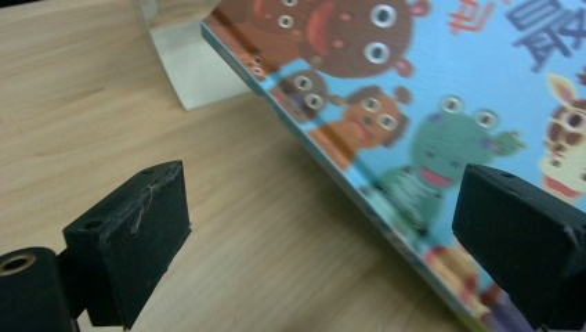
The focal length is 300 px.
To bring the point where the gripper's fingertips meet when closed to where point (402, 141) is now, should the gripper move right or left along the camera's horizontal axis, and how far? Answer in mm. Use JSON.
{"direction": "right", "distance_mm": 43}

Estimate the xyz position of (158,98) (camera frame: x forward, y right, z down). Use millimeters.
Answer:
(243, -109, -55)

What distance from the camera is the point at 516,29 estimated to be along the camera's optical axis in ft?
0.446

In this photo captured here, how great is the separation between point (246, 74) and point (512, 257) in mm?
137

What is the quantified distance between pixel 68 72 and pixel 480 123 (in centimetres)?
31.3

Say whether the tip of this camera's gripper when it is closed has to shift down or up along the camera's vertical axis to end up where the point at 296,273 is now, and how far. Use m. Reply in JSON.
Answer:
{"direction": "down", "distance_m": 0.050}

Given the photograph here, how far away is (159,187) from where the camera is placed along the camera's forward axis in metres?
0.078

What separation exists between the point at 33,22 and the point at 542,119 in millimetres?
435

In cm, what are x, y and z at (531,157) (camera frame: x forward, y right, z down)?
(13.3, 10.7, -0.4)

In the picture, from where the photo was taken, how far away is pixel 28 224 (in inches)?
6.76

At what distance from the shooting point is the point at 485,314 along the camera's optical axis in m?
0.128

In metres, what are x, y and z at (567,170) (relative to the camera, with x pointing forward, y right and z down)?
(0.130, 0.120, 0.002)

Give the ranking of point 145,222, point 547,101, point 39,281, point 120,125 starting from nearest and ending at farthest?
1. point 39,281
2. point 145,222
3. point 547,101
4. point 120,125

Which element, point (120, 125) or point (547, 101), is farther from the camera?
point (120, 125)

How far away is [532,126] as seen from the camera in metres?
0.134

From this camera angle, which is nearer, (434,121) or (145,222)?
(145,222)

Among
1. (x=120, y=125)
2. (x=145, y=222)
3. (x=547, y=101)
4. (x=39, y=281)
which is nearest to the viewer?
(x=39, y=281)

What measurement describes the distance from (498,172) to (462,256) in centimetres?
6.9

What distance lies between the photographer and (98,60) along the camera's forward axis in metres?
0.271

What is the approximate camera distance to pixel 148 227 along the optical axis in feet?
0.241

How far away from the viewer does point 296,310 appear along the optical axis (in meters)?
0.149

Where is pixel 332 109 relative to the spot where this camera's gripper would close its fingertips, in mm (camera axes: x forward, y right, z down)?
(39, 10, -36)

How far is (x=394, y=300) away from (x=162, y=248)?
0.404 ft

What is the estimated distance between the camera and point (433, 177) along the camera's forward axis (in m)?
0.141

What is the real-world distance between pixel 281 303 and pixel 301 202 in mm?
61

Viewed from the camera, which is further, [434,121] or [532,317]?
[434,121]

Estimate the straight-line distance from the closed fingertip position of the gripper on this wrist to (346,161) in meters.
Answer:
0.039
